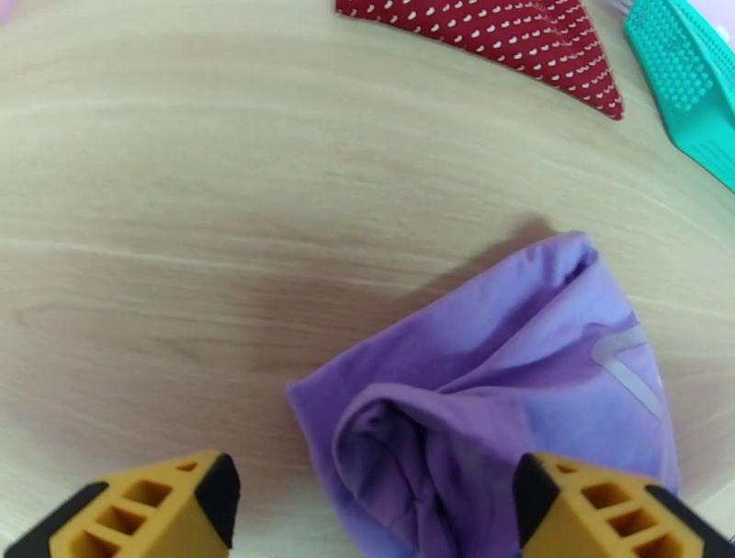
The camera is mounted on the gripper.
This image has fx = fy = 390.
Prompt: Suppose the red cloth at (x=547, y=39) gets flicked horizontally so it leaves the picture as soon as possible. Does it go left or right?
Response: right

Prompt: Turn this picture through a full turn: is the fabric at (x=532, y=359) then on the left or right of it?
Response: right

